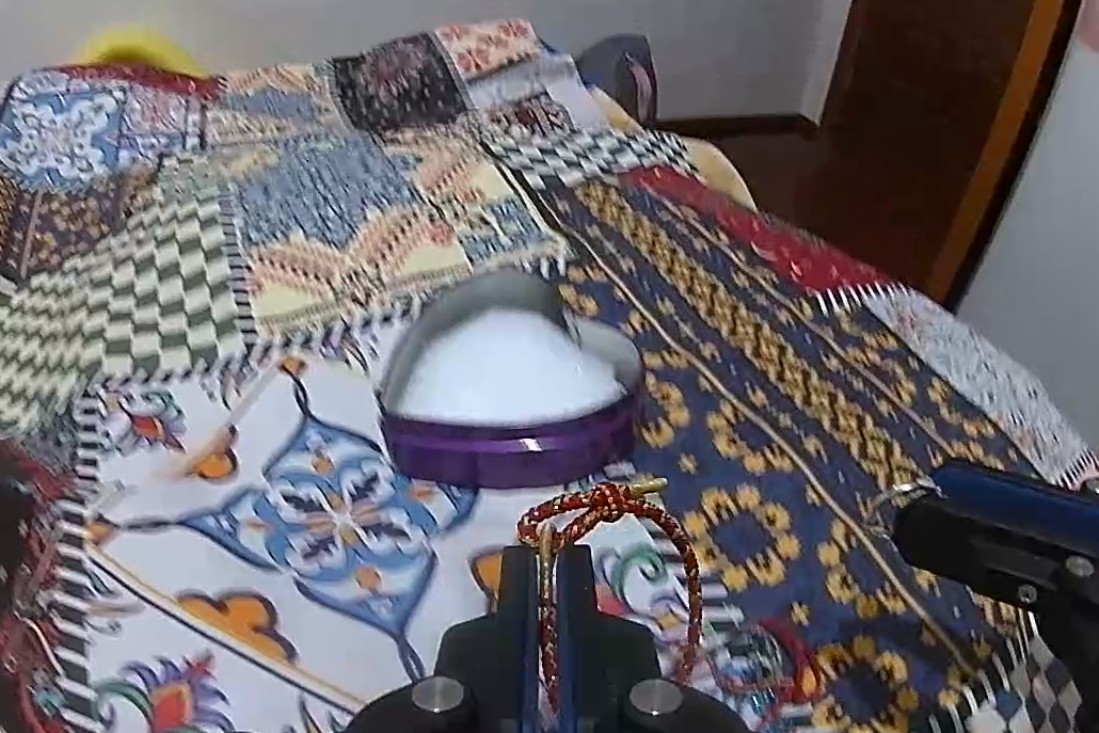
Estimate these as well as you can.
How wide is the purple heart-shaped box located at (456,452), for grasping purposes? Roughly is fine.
About 10 centimetres across.

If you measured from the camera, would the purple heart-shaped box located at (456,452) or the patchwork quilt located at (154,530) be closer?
Looks like the patchwork quilt.

